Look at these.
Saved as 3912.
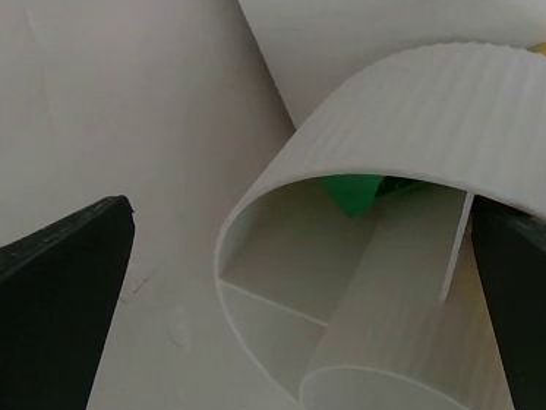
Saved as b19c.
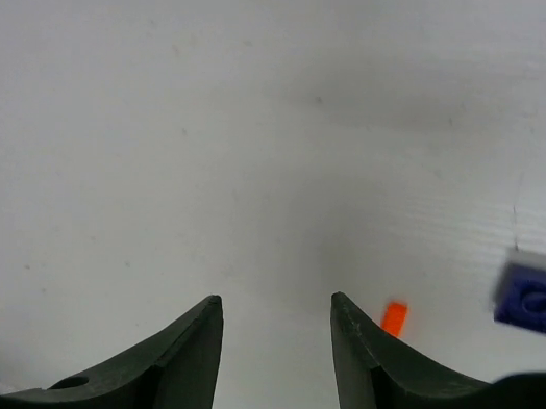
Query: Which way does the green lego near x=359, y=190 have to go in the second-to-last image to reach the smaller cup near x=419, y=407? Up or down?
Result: Down
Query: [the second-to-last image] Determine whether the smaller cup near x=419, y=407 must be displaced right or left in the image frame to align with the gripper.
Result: Left
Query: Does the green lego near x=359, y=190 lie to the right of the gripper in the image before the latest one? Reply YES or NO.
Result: YES
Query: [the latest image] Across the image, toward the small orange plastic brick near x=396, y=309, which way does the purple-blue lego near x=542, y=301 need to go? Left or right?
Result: Left
